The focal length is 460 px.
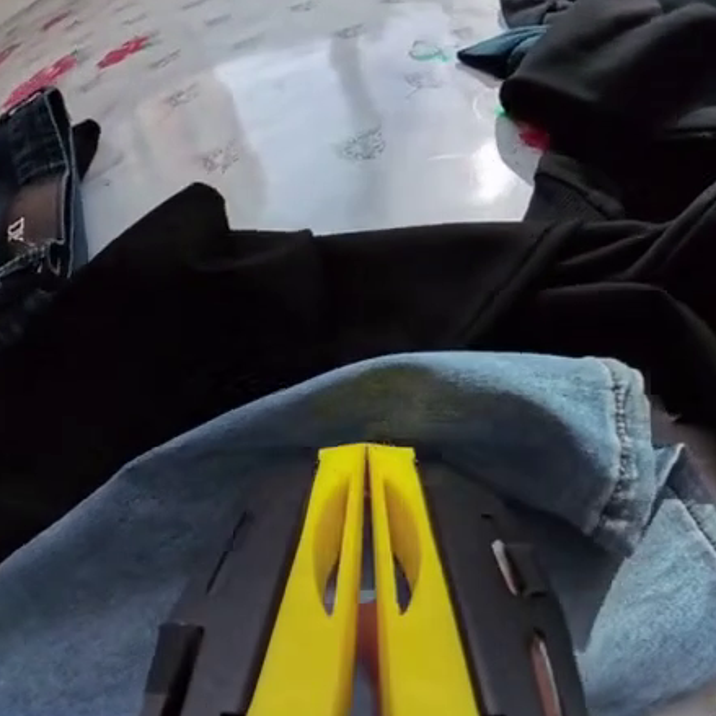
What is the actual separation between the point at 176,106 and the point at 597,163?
41.9 cm

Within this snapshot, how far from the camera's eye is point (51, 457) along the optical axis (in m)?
0.243

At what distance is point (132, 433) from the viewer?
24.6 centimetres

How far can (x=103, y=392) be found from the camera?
0.840 ft

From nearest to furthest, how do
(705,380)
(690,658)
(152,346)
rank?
(690,658) < (705,380) < (152,346)

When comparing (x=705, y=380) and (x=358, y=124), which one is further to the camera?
(x=358, y=124)

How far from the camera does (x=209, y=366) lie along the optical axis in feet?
0.826

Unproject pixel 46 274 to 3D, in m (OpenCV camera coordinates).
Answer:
(-0.210, -0.067, 0.275)

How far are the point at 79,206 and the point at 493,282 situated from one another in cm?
33.9

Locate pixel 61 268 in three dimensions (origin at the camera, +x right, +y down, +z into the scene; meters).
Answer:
(-0.207, -0.073, 0.288)

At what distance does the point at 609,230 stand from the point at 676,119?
0.388ft

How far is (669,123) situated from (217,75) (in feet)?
1.497

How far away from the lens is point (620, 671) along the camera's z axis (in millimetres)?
156

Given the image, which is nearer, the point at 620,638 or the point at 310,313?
the point at 620,638

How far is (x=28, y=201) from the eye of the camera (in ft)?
1.062

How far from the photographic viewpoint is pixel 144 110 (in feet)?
1.543

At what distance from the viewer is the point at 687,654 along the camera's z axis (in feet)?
0.513

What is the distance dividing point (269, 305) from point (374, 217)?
117 mm

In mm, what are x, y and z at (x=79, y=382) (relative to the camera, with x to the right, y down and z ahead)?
(-175, 8, 259)

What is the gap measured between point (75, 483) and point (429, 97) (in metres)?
0.418

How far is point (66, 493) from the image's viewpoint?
23.3 cm

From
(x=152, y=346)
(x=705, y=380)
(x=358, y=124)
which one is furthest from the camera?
(x=358, y=124)

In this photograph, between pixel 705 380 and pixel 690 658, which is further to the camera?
pixel 705 380
